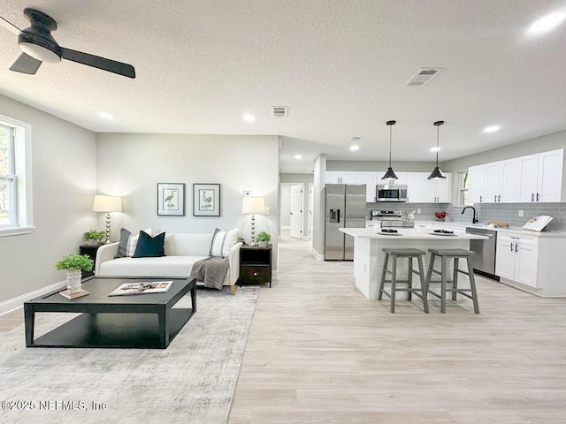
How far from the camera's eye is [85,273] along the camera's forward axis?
3.99 metres

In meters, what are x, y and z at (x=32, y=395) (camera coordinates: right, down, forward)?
(-1.65, 1.21, 1.70)

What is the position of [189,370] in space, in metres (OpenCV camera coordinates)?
(-0.72, 1.22, 1.98)

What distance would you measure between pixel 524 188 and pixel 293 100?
170 inches

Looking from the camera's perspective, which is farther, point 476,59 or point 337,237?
point 337,237

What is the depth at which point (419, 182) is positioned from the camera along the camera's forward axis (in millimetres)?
6555

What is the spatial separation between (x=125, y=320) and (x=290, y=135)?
11.6ft

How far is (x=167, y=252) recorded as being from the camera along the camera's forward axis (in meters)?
4.20

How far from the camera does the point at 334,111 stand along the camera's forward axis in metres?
3.33

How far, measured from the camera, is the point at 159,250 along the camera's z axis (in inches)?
155

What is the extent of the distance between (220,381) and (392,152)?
18.0ft

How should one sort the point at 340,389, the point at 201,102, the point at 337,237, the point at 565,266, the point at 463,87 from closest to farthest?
the point at 340,389 → the point at 463,87 → the point at 201,102 → the point at 565,266 → the point at 337,237

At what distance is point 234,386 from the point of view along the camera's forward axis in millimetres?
1824

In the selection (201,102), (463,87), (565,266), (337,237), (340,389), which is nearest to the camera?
(340,389)

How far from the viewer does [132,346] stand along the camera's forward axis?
2.23m

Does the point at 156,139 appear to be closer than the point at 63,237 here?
No

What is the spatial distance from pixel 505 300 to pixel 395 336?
2.19 meters

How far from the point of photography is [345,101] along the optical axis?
9.77 ft

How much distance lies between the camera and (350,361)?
213cm

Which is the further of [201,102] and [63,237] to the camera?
[63,237]

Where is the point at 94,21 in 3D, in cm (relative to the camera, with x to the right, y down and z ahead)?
(-128, -129, 175)

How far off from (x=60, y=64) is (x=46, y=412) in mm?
2665

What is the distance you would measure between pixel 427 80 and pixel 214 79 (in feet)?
6.71
